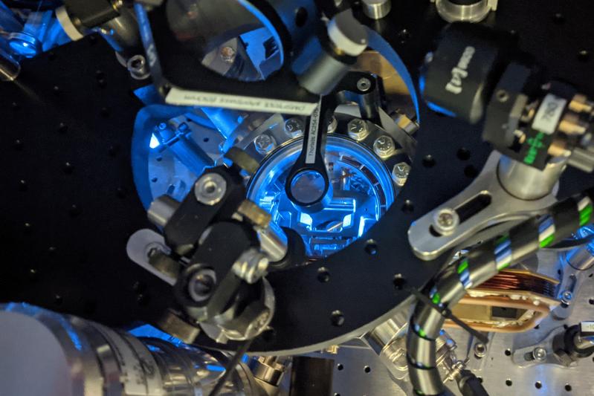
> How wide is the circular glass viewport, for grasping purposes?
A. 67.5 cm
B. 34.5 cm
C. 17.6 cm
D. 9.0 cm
D
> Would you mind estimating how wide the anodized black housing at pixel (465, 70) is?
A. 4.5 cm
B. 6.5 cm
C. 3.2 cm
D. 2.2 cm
A
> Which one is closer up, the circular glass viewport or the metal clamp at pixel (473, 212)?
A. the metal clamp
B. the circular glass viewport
A
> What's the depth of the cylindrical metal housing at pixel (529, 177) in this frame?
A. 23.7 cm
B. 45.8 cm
B
